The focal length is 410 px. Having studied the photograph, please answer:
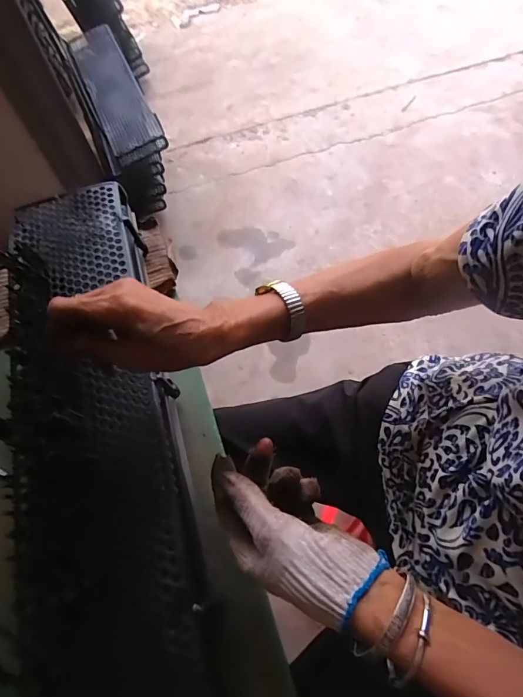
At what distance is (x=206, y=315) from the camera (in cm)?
33.6

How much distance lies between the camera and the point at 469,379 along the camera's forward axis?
414 millimetres

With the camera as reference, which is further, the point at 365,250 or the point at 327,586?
the point at 365,250

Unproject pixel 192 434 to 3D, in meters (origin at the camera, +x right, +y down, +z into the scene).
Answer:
(-0.078, 0.098, 0.461)

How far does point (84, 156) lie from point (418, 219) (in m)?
1.061

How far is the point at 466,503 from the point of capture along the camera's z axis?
1.160ft

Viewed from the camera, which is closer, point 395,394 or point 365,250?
point 395,394

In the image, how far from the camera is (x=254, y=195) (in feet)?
4.665

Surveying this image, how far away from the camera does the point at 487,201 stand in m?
1.383

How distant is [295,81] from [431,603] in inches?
82.47

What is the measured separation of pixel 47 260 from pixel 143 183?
106.2cm

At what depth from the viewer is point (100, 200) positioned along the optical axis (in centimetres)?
52.1

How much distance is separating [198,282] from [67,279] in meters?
0.879

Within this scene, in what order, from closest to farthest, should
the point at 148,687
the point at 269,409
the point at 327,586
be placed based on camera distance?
the point at 327,586, the point at 148,687, the point at 269,409

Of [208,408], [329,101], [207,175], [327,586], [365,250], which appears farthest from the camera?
[329,101]

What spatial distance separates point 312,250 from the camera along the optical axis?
1.332m

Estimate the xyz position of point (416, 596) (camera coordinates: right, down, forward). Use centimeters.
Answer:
(10.1, 16.2, 26.4)

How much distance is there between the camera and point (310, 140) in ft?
5.103

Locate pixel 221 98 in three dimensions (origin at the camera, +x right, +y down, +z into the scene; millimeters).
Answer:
(-169, -1063, 1728)

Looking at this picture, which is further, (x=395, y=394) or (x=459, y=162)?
(x=459, y=162)

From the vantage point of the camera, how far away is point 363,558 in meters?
0.270

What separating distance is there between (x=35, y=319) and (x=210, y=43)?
7.432 ft

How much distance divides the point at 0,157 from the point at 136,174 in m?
0.389
